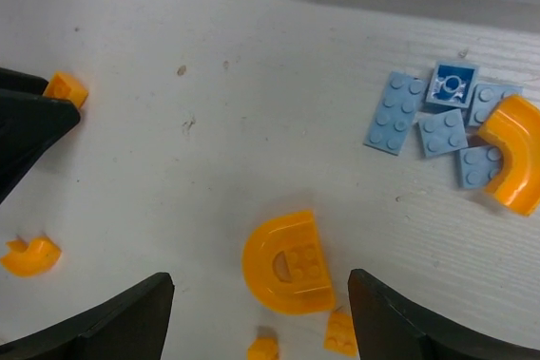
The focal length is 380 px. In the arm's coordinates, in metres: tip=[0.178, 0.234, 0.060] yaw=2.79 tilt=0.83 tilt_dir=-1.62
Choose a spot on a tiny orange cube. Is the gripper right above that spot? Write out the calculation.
Tiny orange cube: pixel (263, 352)
Spot straight below the gripper: (283, 263)
Offset right in the picture ≈ -0.010 m
Offset up in the picture ≈ -0.044 m
Picture right, in the arm's axes = (cos(yaw), sin(yaw)) = (cos(2.79), sin(2.79)) = (-0.939, 0.344)
Picture up, in the arm's axes = (-sin(yaw), cos(yaw)) = (-0.344, -0.939)
Move = offset right × picture right + offset up × picture up = -0.010 × (-0.939, 0.344) + (-0.044) × (-0.344, -0.939) = (0.025, 0.038) m
Goal = tip + move = (0.178, 0.234) + (0.025, 0.038) = (0.203, 0.272) m
Length of the move = √(0.025² + 0.038²) = 0.045 m
Lined up (within 0.02 m)? 0.045 ≥ 0.02, so no
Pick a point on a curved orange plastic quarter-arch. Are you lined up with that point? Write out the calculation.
Curved orange plastic quarter-arch: pixel (516, 127)
Spot straight below the gripper: (283, 263)
Offset right in the picture ≈ 0.092 m
Offset up in the picture ≈ 0.055 m
Picture right, in the arm's axes = (cos(yaw), sin(yaw)) = (cos(2.79), sin(2.79)) = (-0.939, 0.344)
Picture up, in the arm's axes = (-sin(yaw), cos(yaw)) = (-0.344, -0.939)
Move = offset right × picture right + offset up × picture up = 0.092 × (-0.939, 0.344) + 0.055 × (-0.344, -0.939) = (-0.105, -0.020) m
Goal = tip + move = (0.178, 0.234) + (-0.105, -0.020) = (0.073, 0.214) m
Length of the move = √((-0.105)² + (-0.020)²) = 0.107 m
Lined up (within 0.02 m)? 0.107 ≥ 0.02, so no
